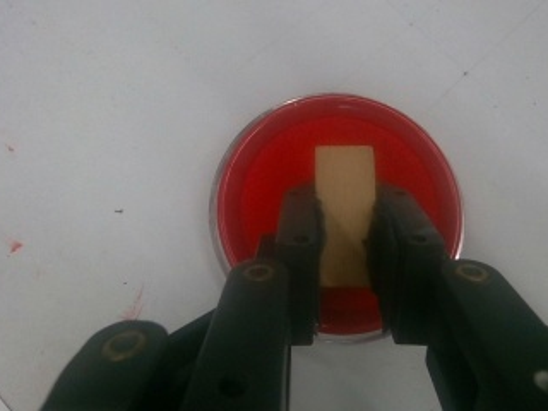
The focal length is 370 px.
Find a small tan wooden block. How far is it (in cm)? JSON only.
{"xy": [345, 163], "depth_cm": 9.7}
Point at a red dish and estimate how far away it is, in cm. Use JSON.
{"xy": [266, 166], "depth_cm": 11.7}
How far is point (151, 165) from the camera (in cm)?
12.7
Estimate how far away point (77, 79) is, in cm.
13.3
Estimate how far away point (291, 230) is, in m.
0.08
